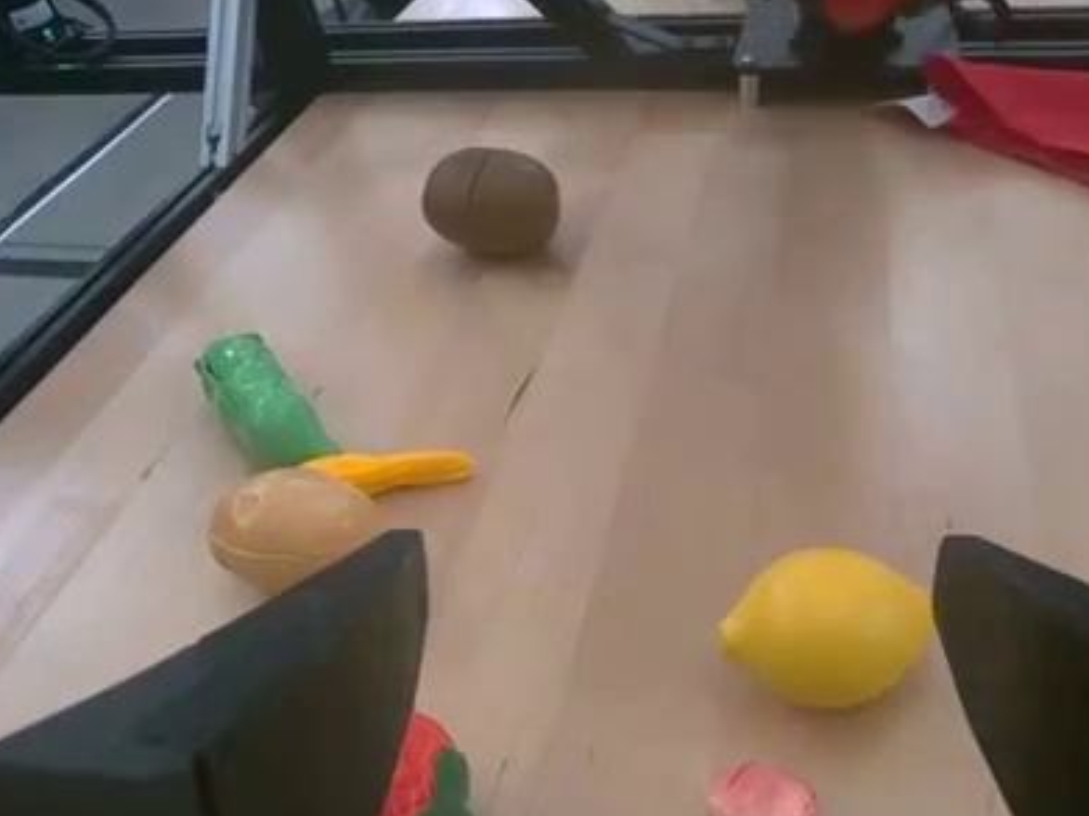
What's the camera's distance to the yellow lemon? 23.7cm
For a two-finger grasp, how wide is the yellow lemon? 4.6cm
